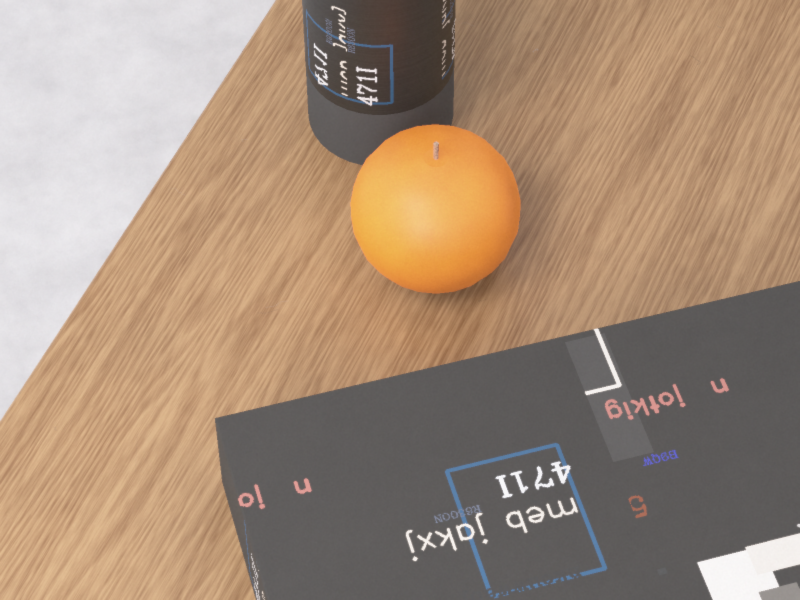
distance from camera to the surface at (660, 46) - 1.31 meters.
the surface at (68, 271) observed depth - 2.41 meters.
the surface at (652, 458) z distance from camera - 1.09 meters.
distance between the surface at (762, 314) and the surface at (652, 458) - 0.10 meters.
